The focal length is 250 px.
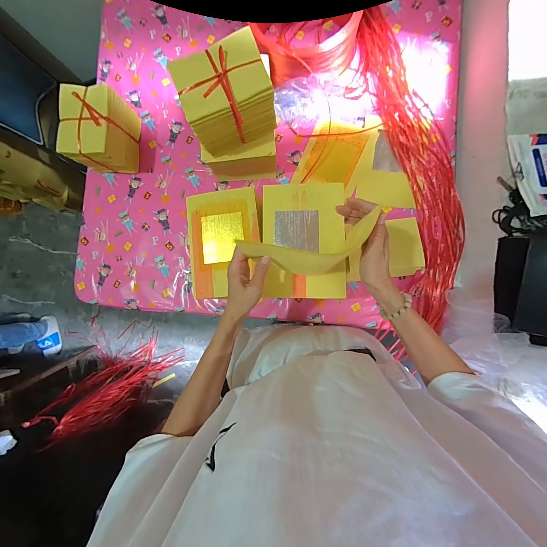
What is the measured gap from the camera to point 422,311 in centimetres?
59.0

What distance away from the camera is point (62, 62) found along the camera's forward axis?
1.07 meters

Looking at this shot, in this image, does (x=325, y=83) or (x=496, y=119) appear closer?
(x=496, y=119)

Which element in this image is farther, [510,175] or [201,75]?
[510,175]

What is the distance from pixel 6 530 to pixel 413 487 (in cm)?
151.9

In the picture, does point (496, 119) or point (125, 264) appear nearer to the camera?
point (496, 119)

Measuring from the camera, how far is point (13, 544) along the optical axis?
92.8 centimetres

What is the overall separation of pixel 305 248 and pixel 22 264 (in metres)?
1.85

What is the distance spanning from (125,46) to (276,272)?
797 mm

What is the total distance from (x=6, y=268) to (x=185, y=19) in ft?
5.39

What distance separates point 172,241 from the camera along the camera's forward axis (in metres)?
0.67

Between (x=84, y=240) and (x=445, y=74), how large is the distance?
103.7 cm

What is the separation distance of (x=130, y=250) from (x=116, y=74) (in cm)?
50.6

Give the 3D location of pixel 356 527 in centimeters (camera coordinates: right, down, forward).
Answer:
(4.9, 15.1, 14.8)

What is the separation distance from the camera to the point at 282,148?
0.67 meters

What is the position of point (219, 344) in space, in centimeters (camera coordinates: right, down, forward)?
(-8.5, 11.1, 39.2)

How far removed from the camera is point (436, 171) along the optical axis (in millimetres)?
609

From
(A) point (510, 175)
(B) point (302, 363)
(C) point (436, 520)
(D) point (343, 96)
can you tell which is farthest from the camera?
(D) point (343, 96)

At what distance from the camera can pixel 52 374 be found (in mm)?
1277

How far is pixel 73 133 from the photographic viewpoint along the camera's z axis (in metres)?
0.56

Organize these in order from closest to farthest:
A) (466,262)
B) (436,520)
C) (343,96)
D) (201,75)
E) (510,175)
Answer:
(436,520)
(201,75)
(510,175)
(466,262)
(343,96)

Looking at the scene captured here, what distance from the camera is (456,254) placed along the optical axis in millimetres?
577

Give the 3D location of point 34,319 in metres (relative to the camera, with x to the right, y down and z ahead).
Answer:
(-1.463, 0.282, 1.523)
